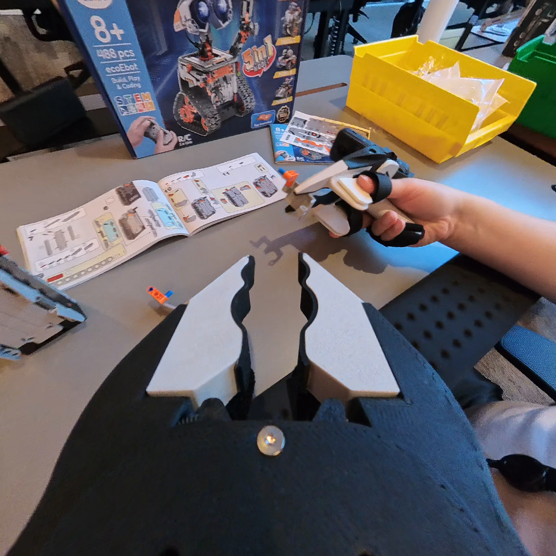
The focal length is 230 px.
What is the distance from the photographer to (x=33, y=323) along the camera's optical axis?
20.3cm

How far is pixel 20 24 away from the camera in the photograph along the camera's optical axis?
2458 mm

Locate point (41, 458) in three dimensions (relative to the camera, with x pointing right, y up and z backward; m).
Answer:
(-0.194, -0.148, -0.191)

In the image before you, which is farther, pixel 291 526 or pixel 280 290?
pixel 280 290

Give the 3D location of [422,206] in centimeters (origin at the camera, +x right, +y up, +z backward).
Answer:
(16.3, 8.0, -26.2)

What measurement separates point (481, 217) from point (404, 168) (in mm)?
108

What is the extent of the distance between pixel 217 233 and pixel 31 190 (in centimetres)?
28.1

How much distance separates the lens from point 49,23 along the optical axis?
145.2 cm

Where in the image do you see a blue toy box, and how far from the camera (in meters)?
[180,69], 0.332 meters

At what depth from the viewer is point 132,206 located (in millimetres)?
319

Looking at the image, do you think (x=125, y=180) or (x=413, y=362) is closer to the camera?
(x=413, y=362)

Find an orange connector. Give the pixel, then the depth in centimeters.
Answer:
(157,294), 24.0 centimeters

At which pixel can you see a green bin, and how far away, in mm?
(538, 78), 468 mm

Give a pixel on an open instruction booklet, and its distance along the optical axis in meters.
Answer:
[144, 216], 0.310 meters

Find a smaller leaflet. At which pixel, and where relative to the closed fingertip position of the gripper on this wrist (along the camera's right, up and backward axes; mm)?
(303, 138), offset (52, 262, -310)

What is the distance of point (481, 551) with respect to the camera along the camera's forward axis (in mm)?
37

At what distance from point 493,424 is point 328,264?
0.819 ft

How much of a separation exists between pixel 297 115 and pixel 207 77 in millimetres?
217

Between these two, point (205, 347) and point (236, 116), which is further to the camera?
point (236, 116)

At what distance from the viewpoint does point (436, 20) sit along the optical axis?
0.666m

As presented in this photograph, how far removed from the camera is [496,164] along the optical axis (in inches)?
18.68

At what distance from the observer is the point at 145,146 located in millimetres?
387
